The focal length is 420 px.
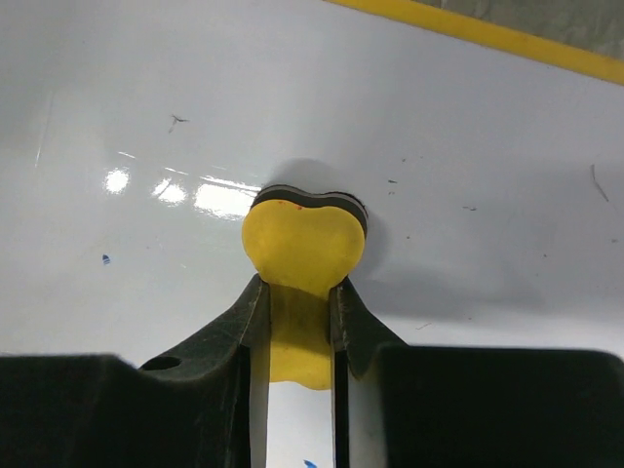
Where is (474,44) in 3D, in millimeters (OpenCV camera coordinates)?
(46, -54, 118)

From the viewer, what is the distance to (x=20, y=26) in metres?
0.133

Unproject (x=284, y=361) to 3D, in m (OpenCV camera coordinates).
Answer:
(-0.009, 0.043, 0.144)

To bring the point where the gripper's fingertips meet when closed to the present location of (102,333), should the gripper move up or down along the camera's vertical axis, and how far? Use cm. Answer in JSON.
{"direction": "down", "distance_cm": 2.4}

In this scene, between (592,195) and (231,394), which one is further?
(592,195)

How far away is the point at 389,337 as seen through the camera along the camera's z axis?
0.089 meters

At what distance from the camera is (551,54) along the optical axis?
0.116 metres

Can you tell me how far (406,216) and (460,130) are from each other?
1.27 inches

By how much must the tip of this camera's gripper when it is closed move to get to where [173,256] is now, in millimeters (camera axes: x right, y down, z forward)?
(-50, -10, 9)

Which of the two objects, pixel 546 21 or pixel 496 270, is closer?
pixel 546 21

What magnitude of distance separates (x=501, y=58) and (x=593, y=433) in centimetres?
11.4

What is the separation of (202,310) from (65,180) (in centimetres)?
6.8

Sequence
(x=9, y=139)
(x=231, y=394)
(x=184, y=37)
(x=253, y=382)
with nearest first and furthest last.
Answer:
(x=231, y=394) < (x=253, y=382) < (x=184, y=37) < (x=9, y=139)

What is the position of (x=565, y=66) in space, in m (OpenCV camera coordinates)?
(0.072, -0.048, 0.117)

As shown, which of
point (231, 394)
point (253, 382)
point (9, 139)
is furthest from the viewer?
point (9, 139)

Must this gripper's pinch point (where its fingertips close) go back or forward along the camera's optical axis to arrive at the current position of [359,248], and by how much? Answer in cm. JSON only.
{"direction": "back", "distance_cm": 2.4}

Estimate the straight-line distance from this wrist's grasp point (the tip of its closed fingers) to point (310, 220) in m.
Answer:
0.034

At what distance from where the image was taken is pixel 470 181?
5.22 inches

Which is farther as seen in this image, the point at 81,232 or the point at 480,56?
the point at 81,232

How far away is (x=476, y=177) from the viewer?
0.132 meters

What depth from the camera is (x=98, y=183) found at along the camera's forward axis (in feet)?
0.492

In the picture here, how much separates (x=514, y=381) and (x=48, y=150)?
0.163 metres

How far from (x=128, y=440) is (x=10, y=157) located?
14.5 cm

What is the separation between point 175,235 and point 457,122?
103 mm

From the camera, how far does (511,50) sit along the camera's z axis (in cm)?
11.7

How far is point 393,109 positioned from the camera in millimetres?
127

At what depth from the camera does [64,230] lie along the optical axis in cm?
16.0
